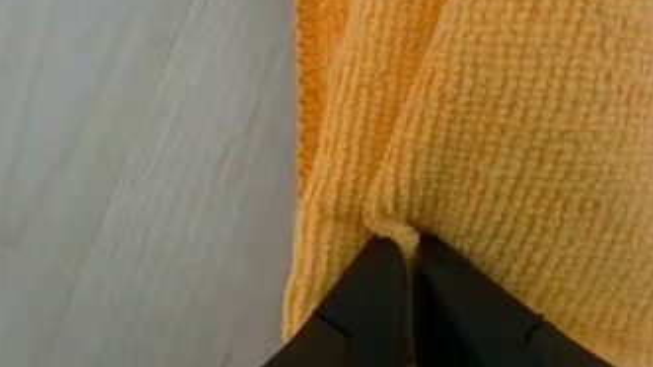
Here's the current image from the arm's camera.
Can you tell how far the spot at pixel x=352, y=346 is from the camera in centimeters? 6.7 cm
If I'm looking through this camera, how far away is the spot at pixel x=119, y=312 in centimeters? 12.0 cm
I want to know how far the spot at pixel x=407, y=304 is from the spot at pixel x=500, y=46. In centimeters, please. 4.1 cm
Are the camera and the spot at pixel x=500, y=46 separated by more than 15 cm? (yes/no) No
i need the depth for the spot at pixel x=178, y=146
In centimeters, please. 12.3 cm
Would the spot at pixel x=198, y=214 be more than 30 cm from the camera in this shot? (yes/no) No
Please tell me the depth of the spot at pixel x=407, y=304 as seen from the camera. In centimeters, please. 8.5 cm
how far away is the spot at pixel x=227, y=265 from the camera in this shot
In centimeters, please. 12.0 cm
